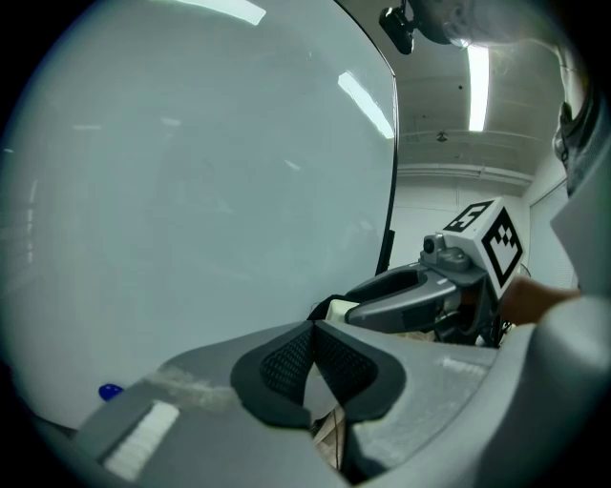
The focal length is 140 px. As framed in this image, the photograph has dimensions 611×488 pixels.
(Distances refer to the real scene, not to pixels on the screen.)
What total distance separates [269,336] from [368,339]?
0.189ft

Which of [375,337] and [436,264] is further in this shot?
[436,264]

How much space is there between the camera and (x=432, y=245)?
130 mm

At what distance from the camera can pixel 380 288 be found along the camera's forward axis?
16.1 centimetres

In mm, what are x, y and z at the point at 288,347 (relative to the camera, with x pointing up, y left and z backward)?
(-57, 11, -71)

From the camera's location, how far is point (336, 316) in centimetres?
13.6

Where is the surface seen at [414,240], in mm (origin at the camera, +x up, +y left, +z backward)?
(111, -2014, -2359)

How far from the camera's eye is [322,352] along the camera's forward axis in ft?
0.29

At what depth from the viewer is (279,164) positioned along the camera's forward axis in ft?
0.49

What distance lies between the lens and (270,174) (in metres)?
0.15

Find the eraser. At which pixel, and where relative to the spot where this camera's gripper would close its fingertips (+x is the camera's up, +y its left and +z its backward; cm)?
[342, 309], offset (-1.1, -2.7, -2.8)

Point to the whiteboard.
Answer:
(190, 191)

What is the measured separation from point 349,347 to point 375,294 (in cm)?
11.3

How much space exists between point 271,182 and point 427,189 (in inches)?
130.90

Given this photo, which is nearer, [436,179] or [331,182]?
[331,182]

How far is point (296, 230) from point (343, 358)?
14.7cm

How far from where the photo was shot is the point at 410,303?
0.300 ft

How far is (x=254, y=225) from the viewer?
0.14 meters

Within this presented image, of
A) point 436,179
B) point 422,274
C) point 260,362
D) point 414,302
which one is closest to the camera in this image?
point 260,362
